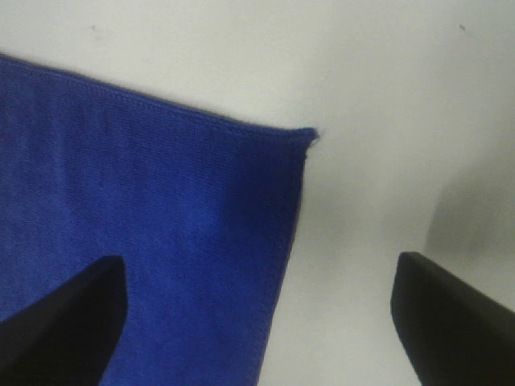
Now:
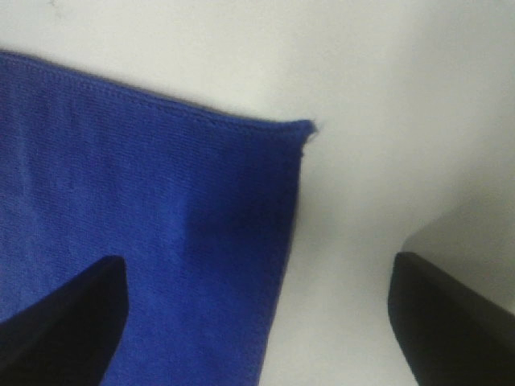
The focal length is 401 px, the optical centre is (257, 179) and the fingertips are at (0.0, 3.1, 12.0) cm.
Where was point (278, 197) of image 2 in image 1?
[284, 193]
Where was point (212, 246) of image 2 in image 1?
[226, 236]
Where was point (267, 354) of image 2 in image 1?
[272, 331]
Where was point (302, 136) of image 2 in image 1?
[306, 141]
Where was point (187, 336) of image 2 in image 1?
[200, 317]
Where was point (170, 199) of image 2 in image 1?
[189, 196]
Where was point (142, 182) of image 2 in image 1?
[165, 181]
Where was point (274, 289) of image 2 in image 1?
[279, 273]
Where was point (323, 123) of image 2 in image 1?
[324, 130]
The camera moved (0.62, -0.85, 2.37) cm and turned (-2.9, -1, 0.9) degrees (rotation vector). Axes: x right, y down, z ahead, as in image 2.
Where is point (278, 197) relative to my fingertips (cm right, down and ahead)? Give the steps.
Match in image 1: (284, 193)
Lens distortion: small
With the camera's turn undone = (284, 193) rotated by (2.9, 1, -0.9) degrees = (291, 172)
Disparity in y = 172 - 197 = -25 px
Pixels from centre = 172 - 179 = -7 px
Depth = (focal length * move down - pixels from centre * move ahead) / disparity = (401 * (-0.85) - (-7) * 2.37) / (-25) = (-340.85 - (-16.59)) / (-25) = -324.26 / (-25) = 13.0 cm
Right of the camera = (x - centre x) * depth / focal length = (278 - 257) * 13.0 / 401 = 0.7 cm
Down from the camera = (y - centre y) * depth / focal length = (197 - 179) * 13.0 / 401 = 0.6 cm
From the fingertips = (right, down, depth) - fingertips = (0.7, 0.6, 13.0) - (0.0, 3.1, 12.0) = (0.7, -2.5, 1.0) cm
Is that point where the fingertips would close? no
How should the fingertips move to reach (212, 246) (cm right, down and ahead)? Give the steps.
Match in image 1: (226, 236)
Lens distortion: small
With the camera's turn undone = (226, 236) rotated by (2.9, 1, -0.9) degrees = (234, 216)
Disparity in y = 216 - 246 = -30 px
Pixels from centre = 216 - 179 = 37 px
Depth = (focal length * move down - pixels from centre * move ahead) / disparity = (401 * (-0.85) - 37 * 2.37) / (-30) = (-340.85 - 87.69) / (-30) = -428.54 / (-30) = 14.3 cm
Right of the camera = (x - centre x) * depth / focal length = (212 - 257) * 14.3 / 401 = -1.6 cm
Down from the camera = (y - centre y) * depth / focal length = (246 - 179) * 14.3 / 401 = 2.4 cm
From the fingertips = (right, down, depth) - fingertips = (-1.6, 2.4, 14.3) - (0.0, 3.1, 12.0) = (-1.6, -0.7, 2.3) cm
Is that point where the fingertips would close? no
